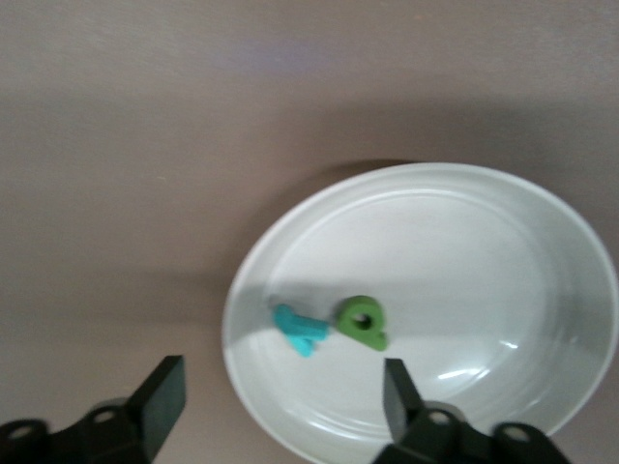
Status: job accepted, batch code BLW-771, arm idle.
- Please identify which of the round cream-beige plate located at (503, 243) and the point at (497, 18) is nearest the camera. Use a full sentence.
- Of the round cream-beige plate located at (503, 243) and the point at (497, 18), the lower depth value goes to the point at (497, 18).
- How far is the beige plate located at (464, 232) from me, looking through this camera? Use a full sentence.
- The camera is separated from the beige plate located at (464, 232) by 187 mm.
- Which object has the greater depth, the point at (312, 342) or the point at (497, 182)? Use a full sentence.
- When the point at (312, 342) and the point at (497, 182) are compared by camera distance, the farther is the point at (312, 342).
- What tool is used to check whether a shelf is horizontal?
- A spirit level
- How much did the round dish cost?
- I can't tell its price from a photo.
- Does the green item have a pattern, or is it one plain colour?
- Plain green, no visible pattern.
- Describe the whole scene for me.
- A shiny white round dish sits on a plain brownish-grey surface, with two small items inside it, one blue and one green. Two dark gripper fingers reach in from the bottom edge. The picture is slightly blurry.
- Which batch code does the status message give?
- BLW-771
